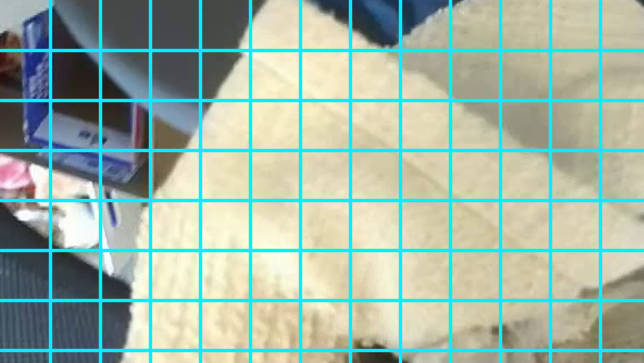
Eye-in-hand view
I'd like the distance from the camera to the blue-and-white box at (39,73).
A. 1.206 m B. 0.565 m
A.
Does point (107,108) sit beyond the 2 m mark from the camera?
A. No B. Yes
A.
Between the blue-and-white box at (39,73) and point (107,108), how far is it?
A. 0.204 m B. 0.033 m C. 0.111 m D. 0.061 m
C.
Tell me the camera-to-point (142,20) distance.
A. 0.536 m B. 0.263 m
A.
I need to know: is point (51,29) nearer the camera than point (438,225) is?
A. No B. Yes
A.
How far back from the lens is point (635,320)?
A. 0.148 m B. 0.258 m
A.
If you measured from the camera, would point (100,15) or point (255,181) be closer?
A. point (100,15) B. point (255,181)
B.
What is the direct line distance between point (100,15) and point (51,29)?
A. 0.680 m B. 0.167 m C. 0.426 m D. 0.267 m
A.
